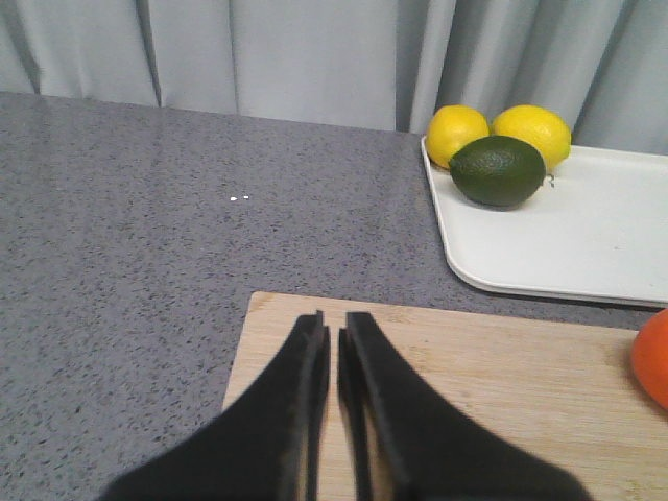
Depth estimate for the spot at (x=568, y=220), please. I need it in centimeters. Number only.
48.8
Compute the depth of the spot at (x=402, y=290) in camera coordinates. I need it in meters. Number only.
0.387
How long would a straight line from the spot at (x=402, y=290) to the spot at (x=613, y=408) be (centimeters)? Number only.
15.2
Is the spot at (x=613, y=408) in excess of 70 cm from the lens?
no
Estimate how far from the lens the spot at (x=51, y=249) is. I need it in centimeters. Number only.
38.4
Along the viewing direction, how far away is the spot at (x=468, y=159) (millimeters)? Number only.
467
